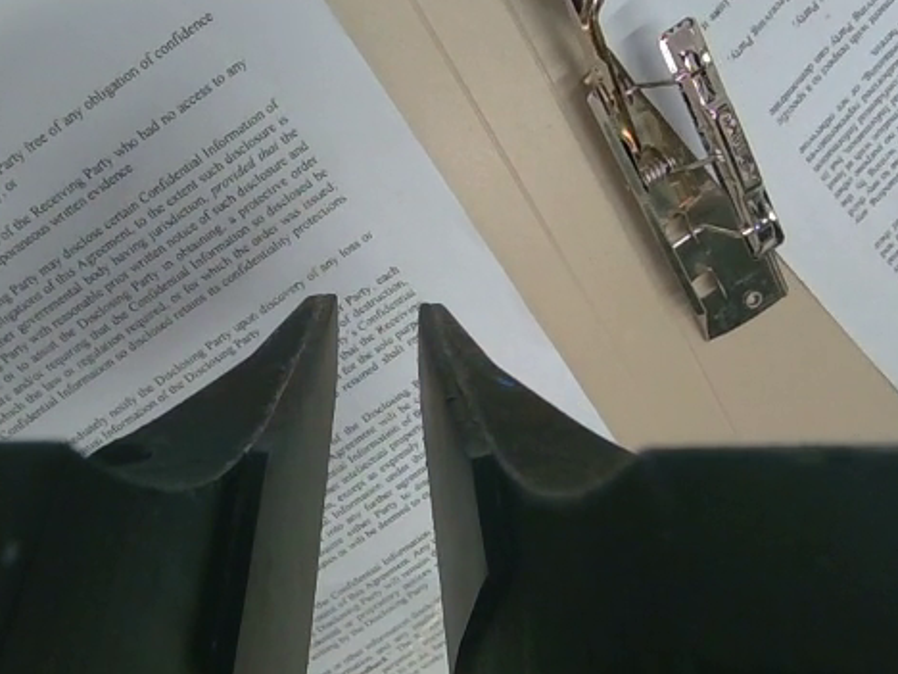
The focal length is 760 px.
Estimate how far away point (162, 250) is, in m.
0.20
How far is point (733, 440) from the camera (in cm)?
25.4
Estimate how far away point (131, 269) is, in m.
0.20
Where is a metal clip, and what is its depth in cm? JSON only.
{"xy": [707, 204], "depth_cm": 21.6}
